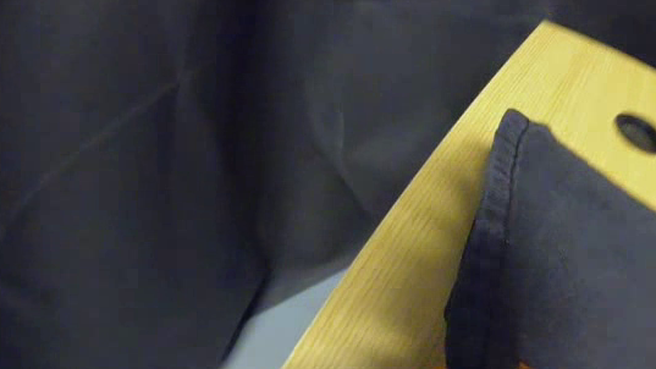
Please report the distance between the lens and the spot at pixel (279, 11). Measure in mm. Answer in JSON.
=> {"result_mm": 504}
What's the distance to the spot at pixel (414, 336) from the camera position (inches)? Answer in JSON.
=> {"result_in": 7.1}
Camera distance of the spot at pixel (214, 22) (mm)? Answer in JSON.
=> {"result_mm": 454}
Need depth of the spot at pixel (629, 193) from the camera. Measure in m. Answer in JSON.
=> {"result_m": 0.214}
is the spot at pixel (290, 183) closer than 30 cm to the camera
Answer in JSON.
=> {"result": false}
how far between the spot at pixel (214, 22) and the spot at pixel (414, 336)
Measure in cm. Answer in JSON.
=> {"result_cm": 46.4}
